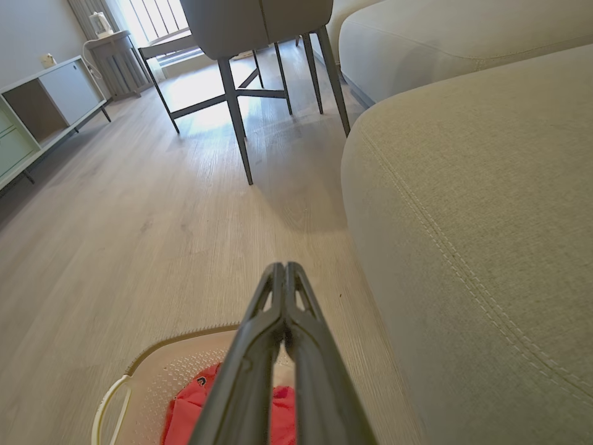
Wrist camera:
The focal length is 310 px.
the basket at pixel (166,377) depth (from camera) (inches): 18.8
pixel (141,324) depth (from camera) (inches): 28.4
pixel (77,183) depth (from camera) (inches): 63.2
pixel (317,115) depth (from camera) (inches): 57.1
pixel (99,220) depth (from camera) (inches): 47.3
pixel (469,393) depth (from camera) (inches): 9.5
